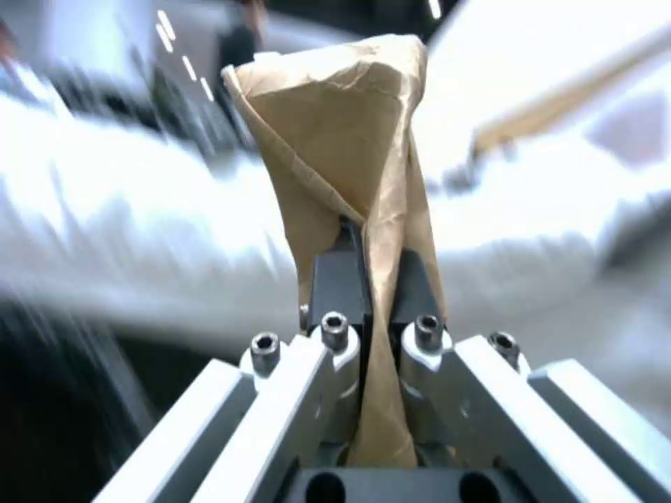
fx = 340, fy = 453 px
**Question:** What distance is the brown paper at column 342, row 133 from the camera at?
**Answer:** Estimated at 12.9 cm.

**Question:** Find how much deeper pixel column 172, row 388 is than pixel column 283, row 149 in this image.
**Answer:** About 43.7 cm.

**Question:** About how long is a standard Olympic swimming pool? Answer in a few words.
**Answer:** About 50 metres

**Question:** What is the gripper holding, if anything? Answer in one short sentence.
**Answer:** It is holding a crumpled piece of brown paper.

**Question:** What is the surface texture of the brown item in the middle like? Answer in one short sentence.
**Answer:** It is creased and wrinkled, with visible folds.

**Question:** Give me the range from the camera to pixel column 56, row 150.
**Answer:** That's 50.3 cm.

**Question:** Let me know the depth of pixel column 75, row 425.
**Answer:** It's about 57.4 cm away.

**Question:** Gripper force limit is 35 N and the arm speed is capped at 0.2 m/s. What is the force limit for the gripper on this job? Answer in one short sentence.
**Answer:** The gripper force limit is 35 N.

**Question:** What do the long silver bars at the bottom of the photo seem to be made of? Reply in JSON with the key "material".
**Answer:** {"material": "metal"}

